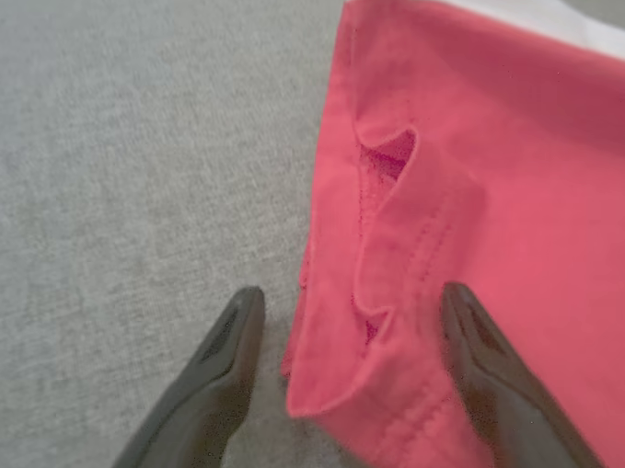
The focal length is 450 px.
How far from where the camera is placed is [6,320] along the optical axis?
0.353 ft

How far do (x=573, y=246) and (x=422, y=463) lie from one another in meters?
0.070

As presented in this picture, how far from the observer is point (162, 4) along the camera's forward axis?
19.6cm

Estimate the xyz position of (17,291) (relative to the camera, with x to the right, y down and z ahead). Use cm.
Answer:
(-7.1, 1.4, 11.2)

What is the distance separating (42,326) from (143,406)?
32 millimetres

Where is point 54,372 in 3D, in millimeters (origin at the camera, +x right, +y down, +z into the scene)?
(-57, 31, 101)

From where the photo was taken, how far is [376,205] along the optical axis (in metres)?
0.110

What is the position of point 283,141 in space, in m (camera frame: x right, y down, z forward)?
(-0.009, -0.029, 0.144)

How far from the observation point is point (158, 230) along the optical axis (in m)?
0.123

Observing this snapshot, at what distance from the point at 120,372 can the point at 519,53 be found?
13.0 cm

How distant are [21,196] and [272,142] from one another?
0.234 feet

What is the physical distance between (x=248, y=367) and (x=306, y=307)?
1.7 centimetres

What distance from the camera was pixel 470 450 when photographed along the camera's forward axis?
7.9 cm

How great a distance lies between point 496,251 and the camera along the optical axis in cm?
11.2

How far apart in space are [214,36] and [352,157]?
0.095 metres

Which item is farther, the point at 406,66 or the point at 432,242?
the point at 406,66

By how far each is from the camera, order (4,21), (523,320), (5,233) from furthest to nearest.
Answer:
1. (4,21)
2. (5,233)
3. (523,320)

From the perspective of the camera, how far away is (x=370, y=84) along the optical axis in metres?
0.128

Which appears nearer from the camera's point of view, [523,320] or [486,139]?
[523,320]

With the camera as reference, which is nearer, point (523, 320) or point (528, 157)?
point (523, 320)

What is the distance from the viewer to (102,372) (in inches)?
3.99

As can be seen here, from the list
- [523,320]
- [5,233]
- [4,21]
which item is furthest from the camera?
[4,21]

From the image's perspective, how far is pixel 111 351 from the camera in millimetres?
104
